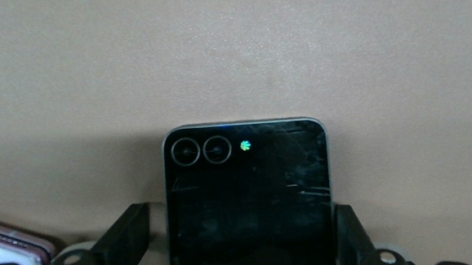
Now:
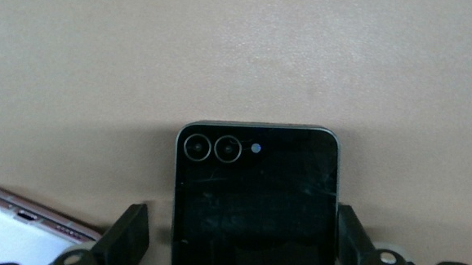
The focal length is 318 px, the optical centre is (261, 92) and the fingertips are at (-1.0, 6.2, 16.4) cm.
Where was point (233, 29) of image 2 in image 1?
[189, 21]
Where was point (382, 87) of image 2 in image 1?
[339, 75]
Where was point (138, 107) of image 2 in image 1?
[90, 103]
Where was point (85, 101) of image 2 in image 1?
[30, 100]
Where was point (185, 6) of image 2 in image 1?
out of view
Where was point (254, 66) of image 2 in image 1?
[211, 57]
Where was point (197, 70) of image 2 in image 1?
[152, 63]
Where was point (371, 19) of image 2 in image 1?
[326, 9]
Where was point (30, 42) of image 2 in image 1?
out of view
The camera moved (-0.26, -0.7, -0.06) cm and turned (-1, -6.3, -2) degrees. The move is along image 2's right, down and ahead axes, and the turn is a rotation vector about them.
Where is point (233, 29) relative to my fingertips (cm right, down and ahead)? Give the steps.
Match in image 1: (189, 21)
Lens distortion: small, but the shift is too small to rely on once the turn is undone
Estimated depth ≈ 14.9 cm
Right of the camera = (x − centre x) × depth / focal length = (233 − 261) × 14.9 / 318 = -1.3 cm
Down from the camera = (y − centre y) × depth / focal length = (29 − 92) × 14.9 / 318 = -3.0 cm
Offset = (right, down, depth) − fingertips = (-1.3, -3.0, 14.9) − (-1.0, 6.2, 16.4) = (-0.3, -9.2, -1.5) cm
Between the fingers? no
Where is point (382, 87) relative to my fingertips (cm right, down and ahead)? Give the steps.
Match in image 1: (339, 75)
Lens distortion: small
Corrected for the turn = (339, 75) rotated by (1, 6.3, 2) degrees = (378, 72)
Shift in y = 72 − 87 = -15 px
Pixels from centre = 72 − 92 = -20 px
Depth = (focal length × move down − pixels from centre × move ahead) / shift = (318 × (-0.7) − (-20) × (-0.06)) / (-15) = (-222.6 − 1.2) / (-15) = -223.8 / (-15) = 14.9 cm
Right of the camera = (x − centre x) × depth / focal length = (382 − 261) × 14.9 / 318 = 5.7 cm
Down from the camera = (y − centre y) × depth / focal length = (87 − 92) × 14.9 / 318 = -0.2 cm
Offset = (right, down, depth) − fingertips = (5.7, -0.2, 14.9) − (-1.0, 6.2, 16.4) = (6.7, -6.4, -1.5) cm
Between the fingers? no
